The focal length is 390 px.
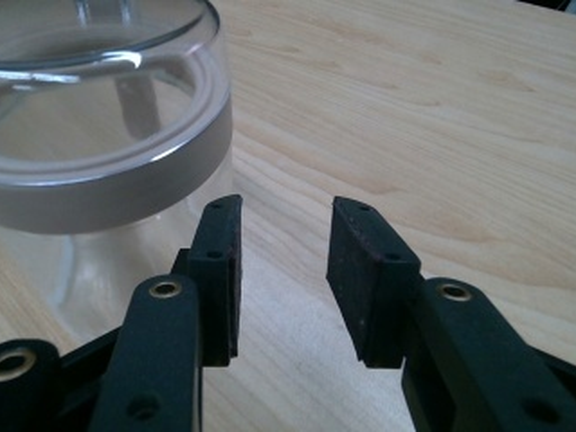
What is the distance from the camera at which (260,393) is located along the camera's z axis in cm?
14.0

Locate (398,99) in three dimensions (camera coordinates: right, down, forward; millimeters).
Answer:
(75, -80, 276)

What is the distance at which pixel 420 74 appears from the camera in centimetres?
30.2

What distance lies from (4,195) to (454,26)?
39.2 centimetres

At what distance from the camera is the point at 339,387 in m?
0.144

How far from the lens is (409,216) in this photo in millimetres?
204

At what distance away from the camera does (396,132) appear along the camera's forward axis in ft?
0.825

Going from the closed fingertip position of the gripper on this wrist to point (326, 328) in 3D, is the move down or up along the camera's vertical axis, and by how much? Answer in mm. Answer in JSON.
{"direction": "down", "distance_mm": 39}

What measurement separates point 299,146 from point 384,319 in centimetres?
16.8

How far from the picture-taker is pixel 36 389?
50 mm

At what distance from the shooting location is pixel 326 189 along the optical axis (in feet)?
0.696

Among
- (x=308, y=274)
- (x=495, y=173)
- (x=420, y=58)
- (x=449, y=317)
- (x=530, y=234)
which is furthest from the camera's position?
(x=420, y=58)

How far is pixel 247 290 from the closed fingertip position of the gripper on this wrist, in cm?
6.3

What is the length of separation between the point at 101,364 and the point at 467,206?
196 mm

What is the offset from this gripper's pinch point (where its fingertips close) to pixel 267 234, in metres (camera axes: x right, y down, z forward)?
(-0.009, 0.003, 0.076)

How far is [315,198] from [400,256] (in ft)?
0.428

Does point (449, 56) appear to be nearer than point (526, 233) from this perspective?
No

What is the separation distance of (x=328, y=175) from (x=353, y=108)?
0.070 meters

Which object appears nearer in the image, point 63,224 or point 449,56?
point 63,224

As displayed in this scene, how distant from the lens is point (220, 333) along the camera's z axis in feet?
0.251

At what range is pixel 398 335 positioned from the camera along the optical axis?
3.16 inches

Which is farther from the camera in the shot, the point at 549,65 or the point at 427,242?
the point at 549,65

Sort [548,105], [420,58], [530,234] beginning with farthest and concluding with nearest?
[420,58]
[548,105]
[530,234]

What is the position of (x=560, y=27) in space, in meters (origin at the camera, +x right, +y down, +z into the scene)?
(0.245, -0.170, 0.373)

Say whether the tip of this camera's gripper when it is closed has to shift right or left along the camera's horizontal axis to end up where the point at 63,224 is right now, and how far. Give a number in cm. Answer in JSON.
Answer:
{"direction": "left", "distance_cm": 5.0}

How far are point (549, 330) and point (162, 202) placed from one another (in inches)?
6.44

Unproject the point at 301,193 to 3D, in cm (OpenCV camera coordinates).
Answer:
(0.7, -1.2, 20.9)
